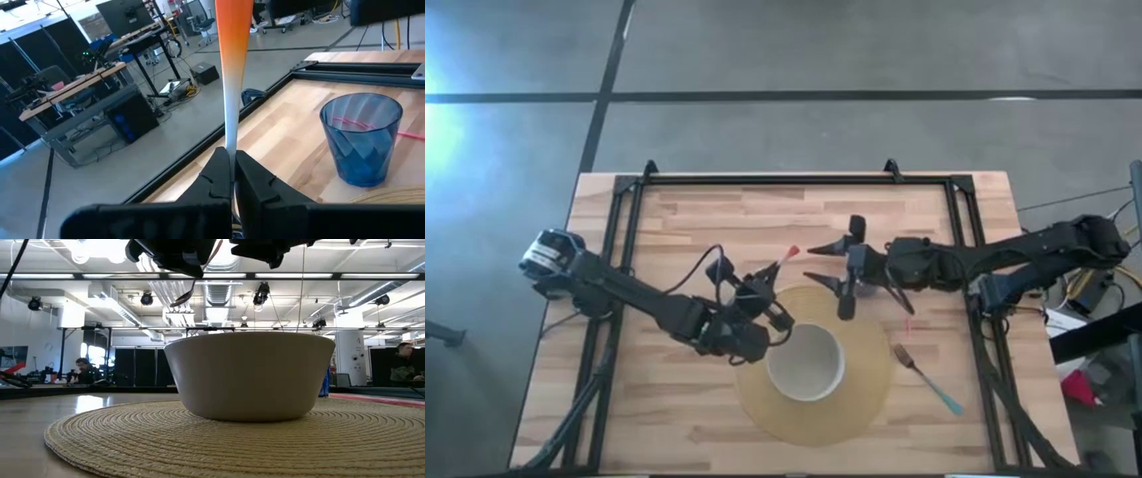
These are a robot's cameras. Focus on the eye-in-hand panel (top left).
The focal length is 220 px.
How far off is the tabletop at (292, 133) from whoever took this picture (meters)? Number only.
0.459
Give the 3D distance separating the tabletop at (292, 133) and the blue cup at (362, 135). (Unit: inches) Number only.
8.2
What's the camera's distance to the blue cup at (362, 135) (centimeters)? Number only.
25.3
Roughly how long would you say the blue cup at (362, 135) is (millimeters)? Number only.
131
